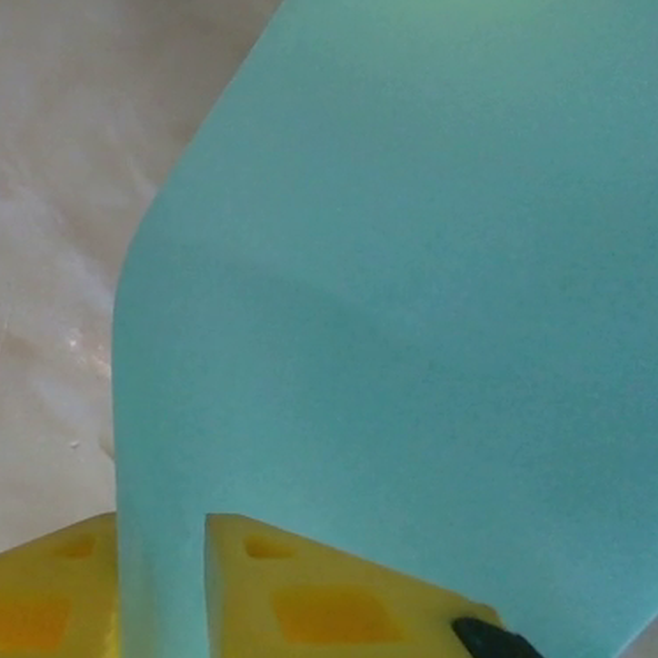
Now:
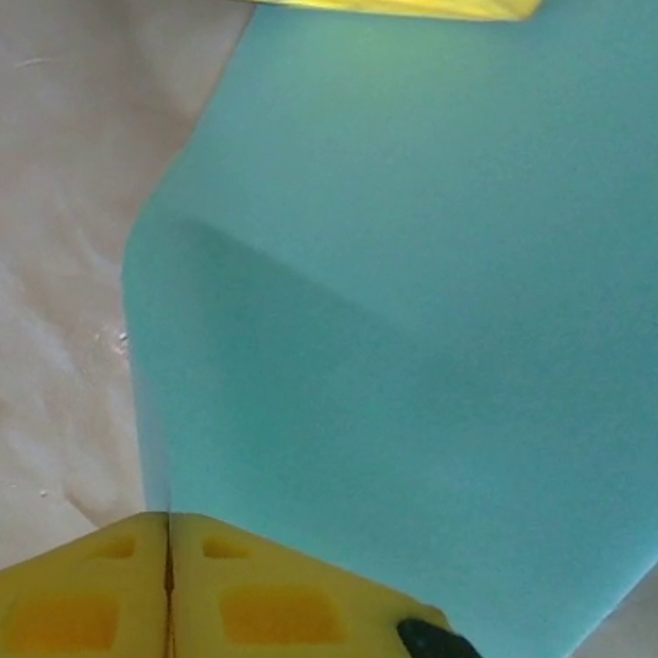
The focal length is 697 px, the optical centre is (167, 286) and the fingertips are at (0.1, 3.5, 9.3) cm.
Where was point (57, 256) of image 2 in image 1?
[102, 187]
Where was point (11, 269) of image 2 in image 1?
[47, 201]
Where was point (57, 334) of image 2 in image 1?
[98, 270]
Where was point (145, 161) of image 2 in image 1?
[209, 82]
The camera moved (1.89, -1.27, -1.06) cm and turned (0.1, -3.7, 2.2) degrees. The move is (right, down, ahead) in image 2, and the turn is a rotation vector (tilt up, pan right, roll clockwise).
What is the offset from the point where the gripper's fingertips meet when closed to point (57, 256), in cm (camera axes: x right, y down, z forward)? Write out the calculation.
Same point in image 1: (102, 187)
Lens distortion: small
Corrected for the turn = (102, 187) rotated by (-0.1, 3.7, -2.2) degrees = (143, 190)
Disparity in x = 143 - 57 = 86 px
Pixels from centre = 143 - 167 = -24 px
Depth = (focal length · move right - pixels from centre · move ahead) / disparity = (697 · 1.89 - (-24) · (-1.06)) / 86 = (1317.33 - 25.44) / 86 = 1291.89 / 86 = 15.0 cm
Right of the camera = (x - centre x) · depth / focal length = (57 - 167) · 15.0 / 697 = -2.4 cm
Down from the camera = (y - centre y) · depth / focal length = (256 - 286) · 15.0 / 697 = -0.6 cm
Offset = (right, down, depth) - fingertips = (-2.4, -0.6, 15.0) - (0.1, 3.5, 9.3) = (-2.5, -4.1, 5.7) cm
Between the fingers? no
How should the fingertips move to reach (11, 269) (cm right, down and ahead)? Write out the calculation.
Same point in image 1: (47, 201)
Lens distortion: small
Corrected for the turn = (47, 201) rotated by (-0.1, 3.7, -2.2) degrees = (90, 207)
Disparity in x = 90 - 11 = 79 px
Pixels from centre = 90 - 167 = -77 px
Depth = (focal length · move right - pixels from centre · move ahead) / disparity = (697 · 1.89 - (-77) · (-1.06)) / 79 = (1317.33 - 81.62) / 79 = 1235.71 / 79 = 15.6 cm
Right of the camera = (x - centre x) · depth / focal length = (11 - 167) · 15.6 / 697 = -3.5 cm
Down from the camera = (y - centre y) · depth / focal length = (269 - 286) · 15.6 / 697 = -0.4 cm
Offset = (right, down, depth) - fingertips = (-3.5, -0.4, 15.6) - (0.1, 3.5, 9.3) = (-3.6, -3.9, 6.3) cm
Between the fingers? no
